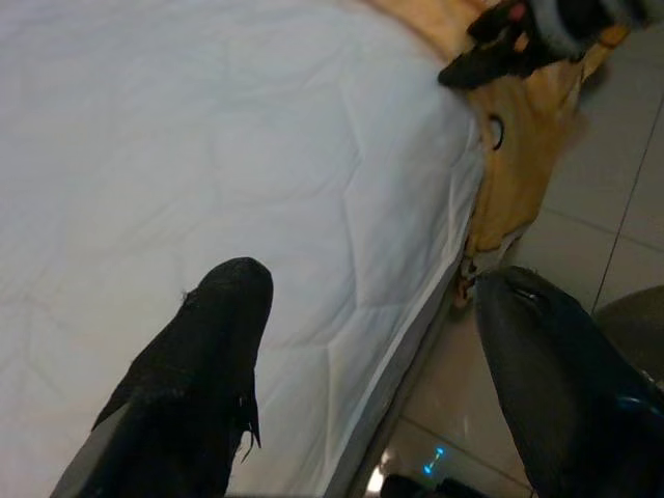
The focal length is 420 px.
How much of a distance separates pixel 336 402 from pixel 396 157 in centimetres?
19.7

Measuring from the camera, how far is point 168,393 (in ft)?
0.20

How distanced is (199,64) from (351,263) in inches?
9.61

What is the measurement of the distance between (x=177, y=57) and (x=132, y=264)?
0.719 feet

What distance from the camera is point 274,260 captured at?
0.30 m

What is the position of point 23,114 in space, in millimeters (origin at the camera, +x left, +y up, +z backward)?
(290, 128, -391)

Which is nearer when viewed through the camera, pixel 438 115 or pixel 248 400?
pixel 248 400

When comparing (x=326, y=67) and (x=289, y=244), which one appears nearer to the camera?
(x=289, y=244)

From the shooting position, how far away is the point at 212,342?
2.69 inches

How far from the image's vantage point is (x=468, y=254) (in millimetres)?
581

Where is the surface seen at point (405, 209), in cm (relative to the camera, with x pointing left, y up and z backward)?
(-5.7, 3.4, -34.1)

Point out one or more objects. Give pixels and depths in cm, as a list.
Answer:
- tiled floor (611,238): 91.8 cm

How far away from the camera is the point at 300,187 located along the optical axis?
32.8 centimetres

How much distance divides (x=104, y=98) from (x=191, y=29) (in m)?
0.11

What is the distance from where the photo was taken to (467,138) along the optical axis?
0.39 metres

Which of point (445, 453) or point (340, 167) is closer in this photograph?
point (340, 167)

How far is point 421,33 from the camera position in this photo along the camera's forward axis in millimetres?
388

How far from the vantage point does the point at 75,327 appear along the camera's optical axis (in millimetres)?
284
